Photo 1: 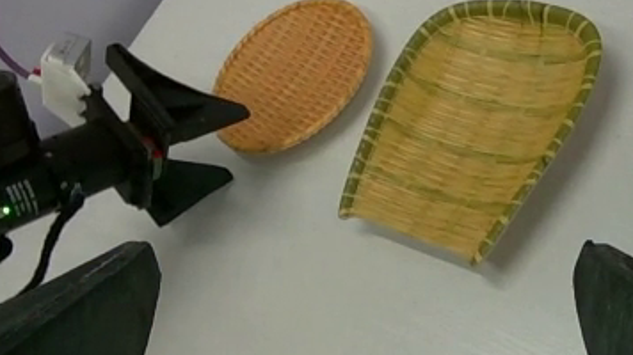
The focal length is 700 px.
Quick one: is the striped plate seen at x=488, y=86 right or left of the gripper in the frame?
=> Right.
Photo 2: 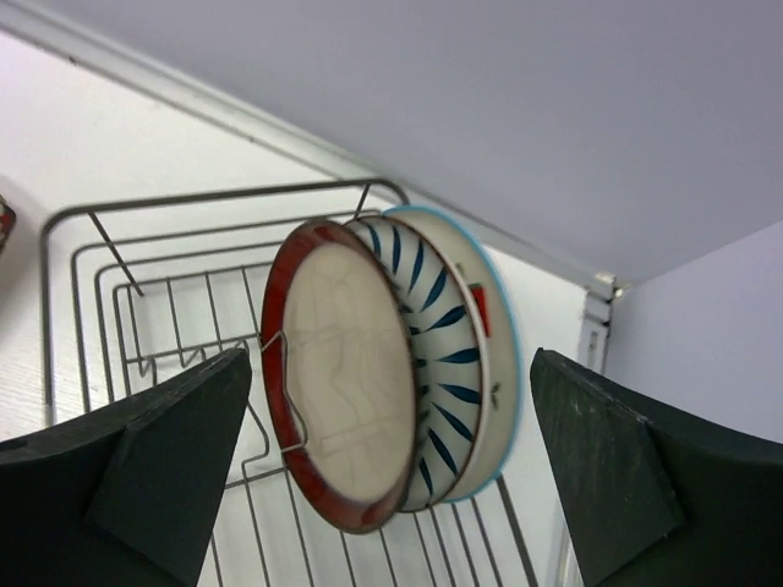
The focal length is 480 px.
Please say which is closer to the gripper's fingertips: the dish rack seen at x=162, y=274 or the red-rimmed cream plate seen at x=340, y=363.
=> The red-rimmed cream plate.
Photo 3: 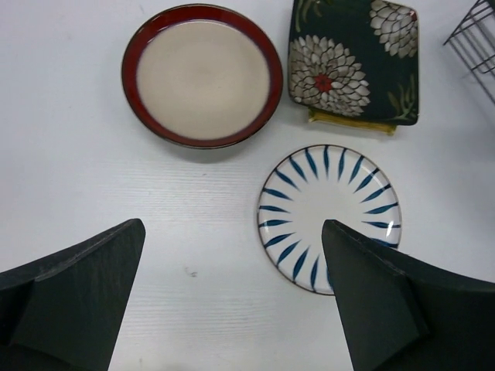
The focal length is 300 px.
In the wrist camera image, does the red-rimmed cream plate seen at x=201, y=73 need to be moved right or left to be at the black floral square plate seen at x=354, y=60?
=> Right.
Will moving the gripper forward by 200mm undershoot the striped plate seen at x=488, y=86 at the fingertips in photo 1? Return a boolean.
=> True
